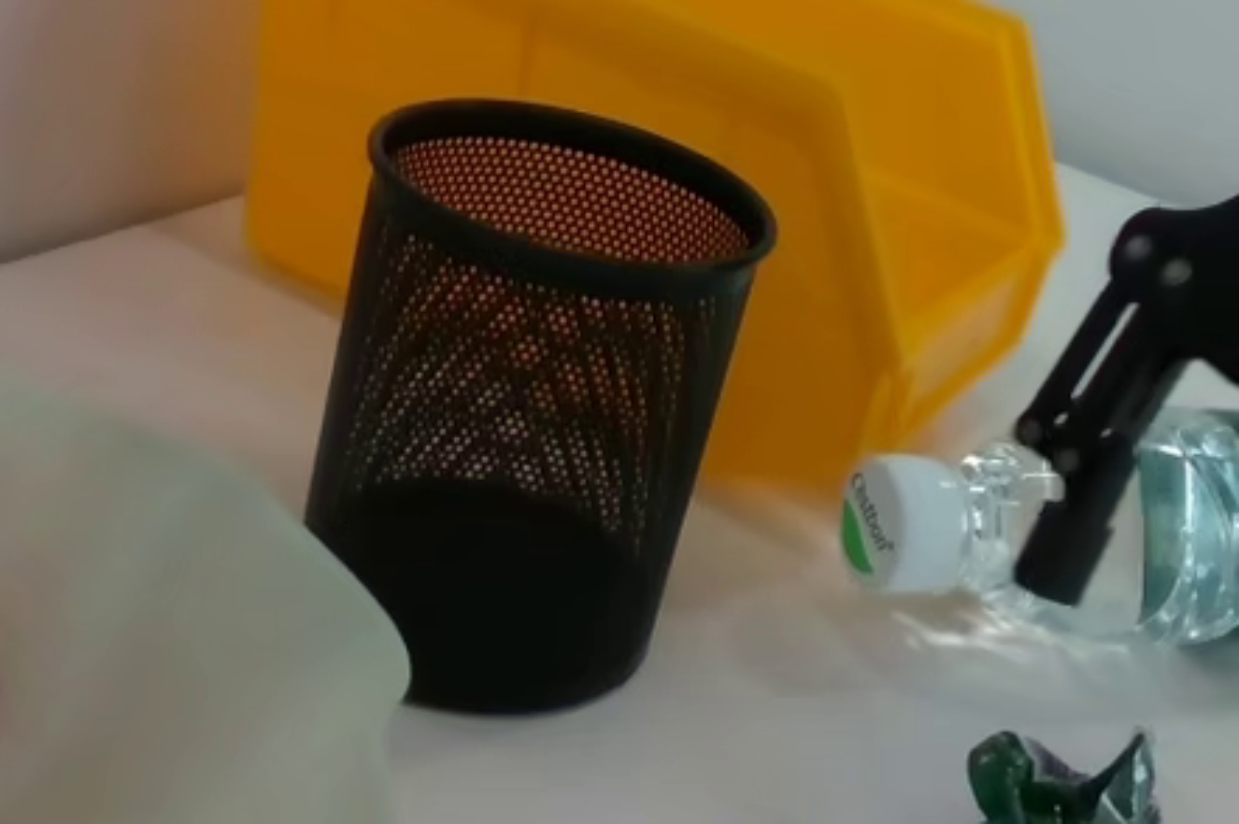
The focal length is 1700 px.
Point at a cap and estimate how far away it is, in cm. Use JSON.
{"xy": [904, 522], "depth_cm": 38.1}
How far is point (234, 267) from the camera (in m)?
0.50
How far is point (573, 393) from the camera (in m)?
0.32
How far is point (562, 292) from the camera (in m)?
0.30
